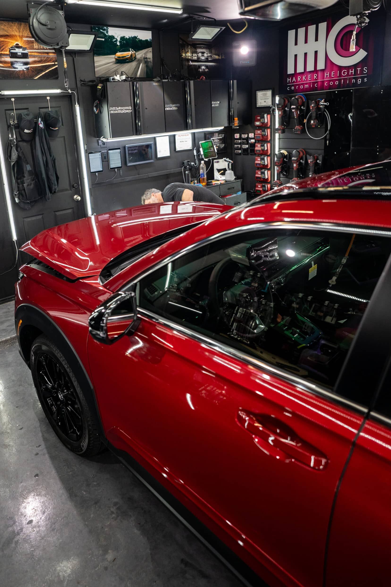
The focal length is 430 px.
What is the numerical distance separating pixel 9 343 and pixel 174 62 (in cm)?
449

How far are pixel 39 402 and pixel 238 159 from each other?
5.49 meters

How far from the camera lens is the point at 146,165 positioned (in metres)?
5.99

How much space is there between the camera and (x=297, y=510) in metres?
1.10

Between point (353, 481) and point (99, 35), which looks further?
point (99, 35)

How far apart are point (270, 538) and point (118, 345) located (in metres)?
0.85

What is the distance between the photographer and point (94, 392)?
195 centimetres

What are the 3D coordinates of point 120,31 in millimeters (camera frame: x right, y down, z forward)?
(-922, -3228, 5343)

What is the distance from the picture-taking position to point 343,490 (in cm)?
98

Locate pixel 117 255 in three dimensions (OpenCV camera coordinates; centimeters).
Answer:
(-41, -20, 225)

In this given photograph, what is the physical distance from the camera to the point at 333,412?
1.02m

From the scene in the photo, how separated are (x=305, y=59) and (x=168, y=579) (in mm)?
5999

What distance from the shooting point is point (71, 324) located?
2000 millimetres

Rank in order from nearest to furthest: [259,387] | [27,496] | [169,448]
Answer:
[259,387] < [169,448] < [27,496]

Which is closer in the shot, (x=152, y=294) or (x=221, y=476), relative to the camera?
(x=221, y=476)

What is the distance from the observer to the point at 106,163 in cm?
558

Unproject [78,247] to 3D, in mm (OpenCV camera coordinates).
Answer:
(-642, -252, 2367)

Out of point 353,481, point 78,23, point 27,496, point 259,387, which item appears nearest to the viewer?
point 353,481

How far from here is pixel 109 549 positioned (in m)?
1.91

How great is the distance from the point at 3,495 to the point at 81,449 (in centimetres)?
44

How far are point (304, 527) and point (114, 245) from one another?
5.56 feet

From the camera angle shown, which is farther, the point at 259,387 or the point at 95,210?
the point at 95,210

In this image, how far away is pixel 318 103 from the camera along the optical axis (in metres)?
5.50
